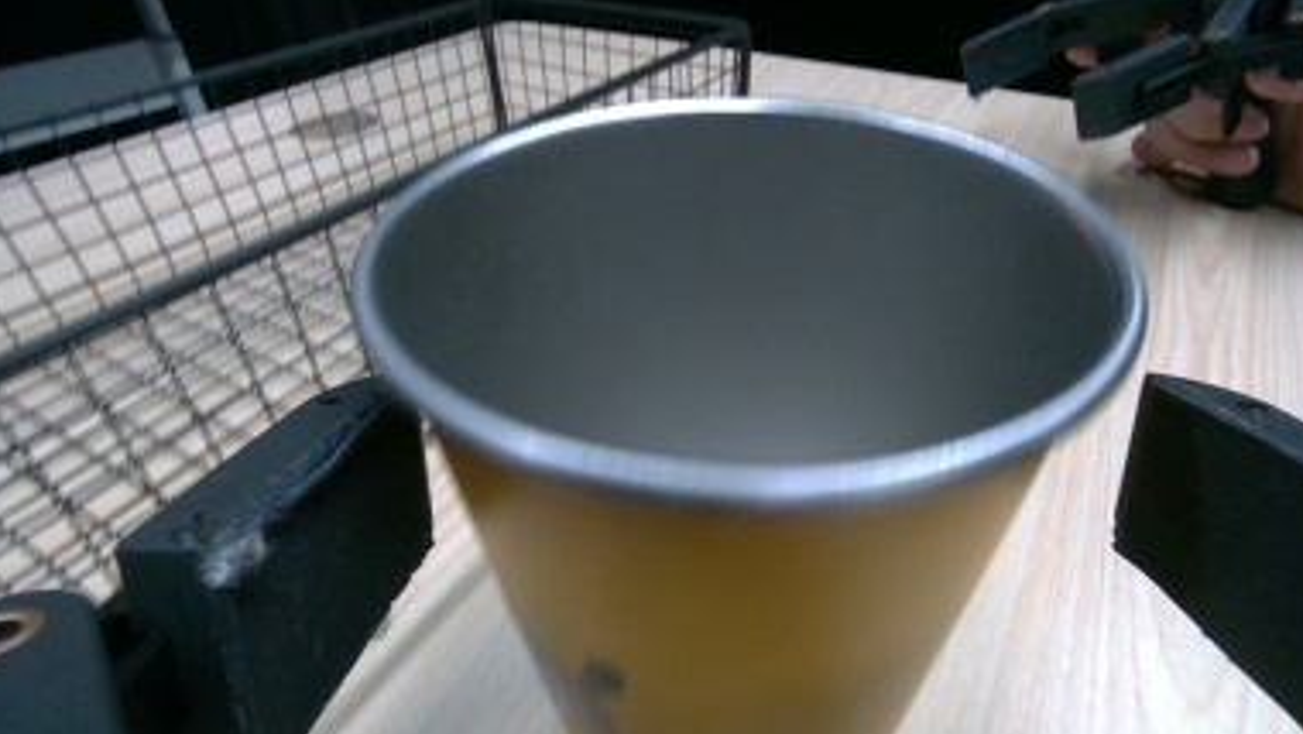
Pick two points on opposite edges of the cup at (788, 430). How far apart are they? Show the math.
True size ≈ 5.0 cm
Endpoints: (437, 430), (1068, 430)
Apparent size = 1068 - 437 = 631 px
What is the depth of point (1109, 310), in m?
0.077
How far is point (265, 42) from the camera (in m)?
2.264
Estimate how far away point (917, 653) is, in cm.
8.4
